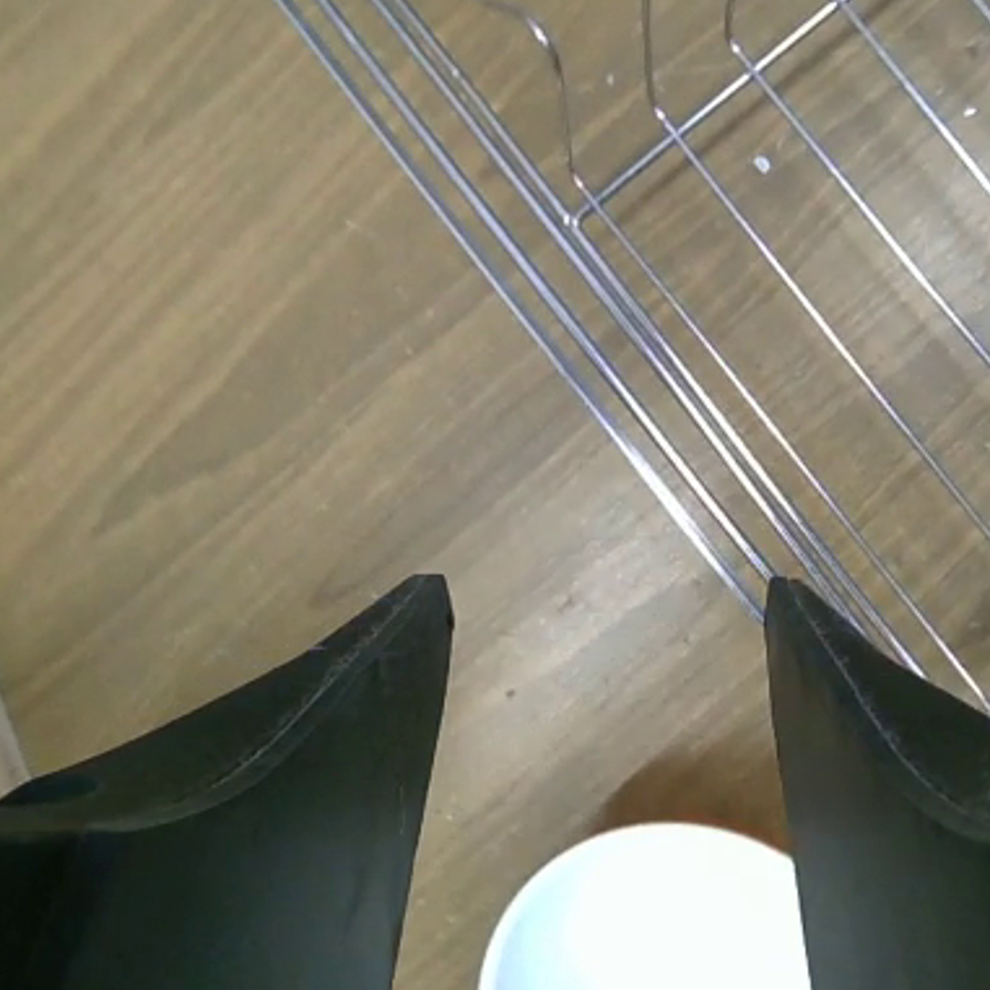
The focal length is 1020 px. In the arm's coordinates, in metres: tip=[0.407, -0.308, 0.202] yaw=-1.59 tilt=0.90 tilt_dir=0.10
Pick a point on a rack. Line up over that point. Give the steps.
Rack: at (980, 211)
Where the gripper would land: (712, 542)
Offset right in the picture ≈ 0.084 m
Offset up in the picture ≈ 0.103 m
Picture right, in the arm's axes = (cos(yaw), sin(yaw)) = (cos(-1.59), sin(-1.59)) = (-0.019, -1.000)
Picture up, in the arm's axes = (-sin(yaw), cos(yaw)) = (1.000, -0.019)
Move = offset right × picture right + offset up × picture up = 0.084 × (-0.019, -1.000) + 0.103 × (1.000, -0.019) = (0.101, -0.086) m
Target = tip + move = (0.407, -0.308) + (0.101, -0.086) = (0.508, -0.394) m
Distance to move = √(0.101² + (-0.086)²) = 0.133 m
Lined up already (within 0.02 m)? 0.133 ≥ 0.02, so no
